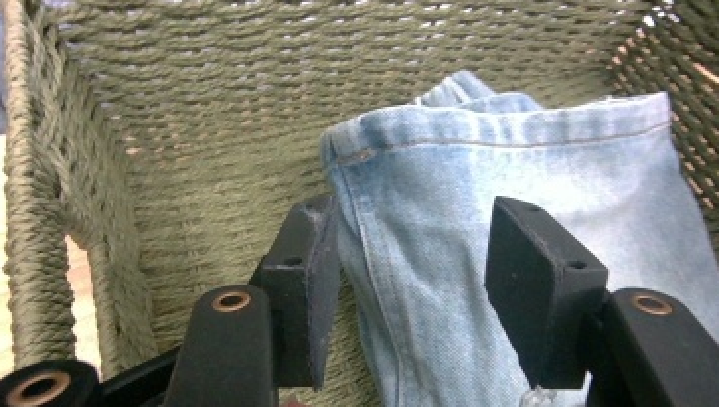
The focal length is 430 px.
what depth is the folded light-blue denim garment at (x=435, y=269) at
18.2 centimeters or so.
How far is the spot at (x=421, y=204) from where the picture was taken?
That's 18.2 centimeters.
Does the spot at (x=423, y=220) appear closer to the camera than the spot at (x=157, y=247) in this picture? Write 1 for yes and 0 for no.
1
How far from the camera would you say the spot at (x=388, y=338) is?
I'd estimate 18.9 centimeters.
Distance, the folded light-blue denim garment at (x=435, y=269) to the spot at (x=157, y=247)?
Around 15.0 centimeters, point to point.
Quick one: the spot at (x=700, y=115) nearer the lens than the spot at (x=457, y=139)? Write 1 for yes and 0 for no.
0
